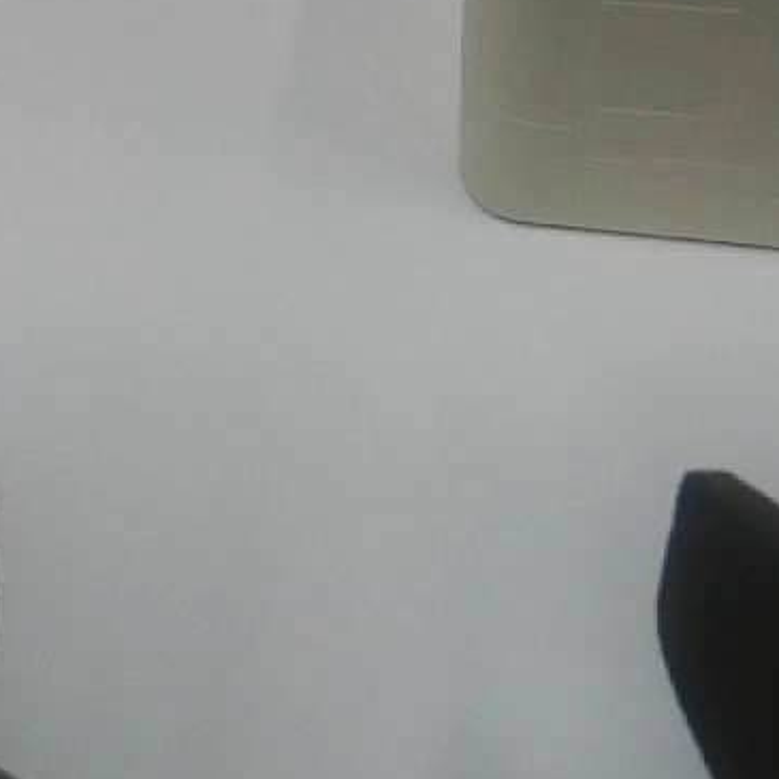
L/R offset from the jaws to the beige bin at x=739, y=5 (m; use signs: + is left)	-0.139
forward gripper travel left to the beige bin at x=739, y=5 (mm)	254
